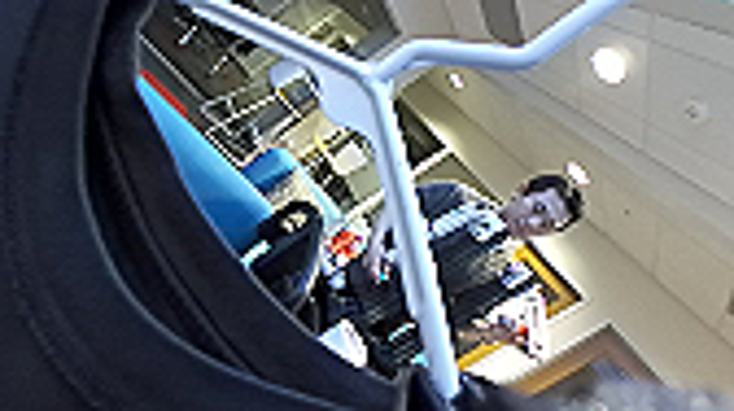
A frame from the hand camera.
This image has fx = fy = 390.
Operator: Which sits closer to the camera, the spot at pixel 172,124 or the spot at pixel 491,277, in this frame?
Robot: The spot at pixel 172,124
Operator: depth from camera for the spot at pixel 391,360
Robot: 1.32 m
